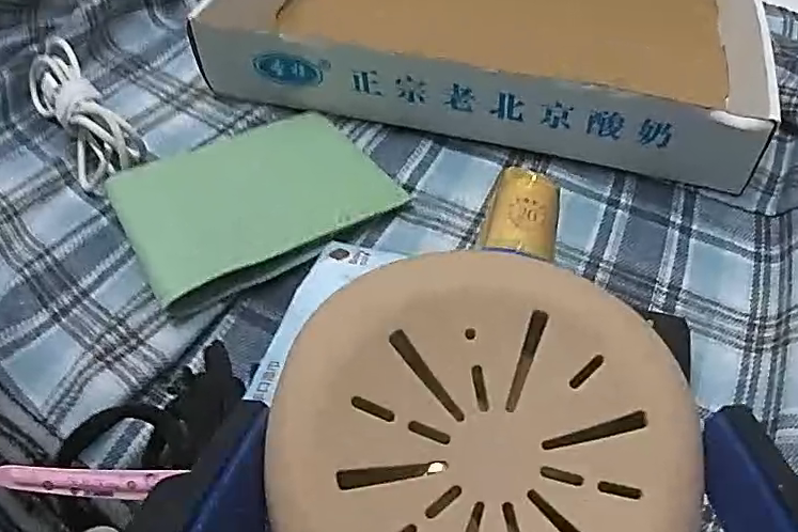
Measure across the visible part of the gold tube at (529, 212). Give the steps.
Physical size ≈ 1.8 cm
Endpoints: (487, 205), (558, 218)
Size in pixels = √((558 − 487)² + (218 − 205)²) = 72 px
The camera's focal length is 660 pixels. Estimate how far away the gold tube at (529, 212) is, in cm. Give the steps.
Distance = focal length × physical size ÷ size in pixels = 660 × 1.8 ÷ 72 = 16.5 cm
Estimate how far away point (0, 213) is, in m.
0.218
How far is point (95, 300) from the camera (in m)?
0.199
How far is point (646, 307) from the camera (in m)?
0.214
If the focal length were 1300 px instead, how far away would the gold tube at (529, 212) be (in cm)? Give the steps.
Distance = focal length × physical size ÷ size in pixels = 1300 × 1.8 ÷ 72 = 32.5 cm
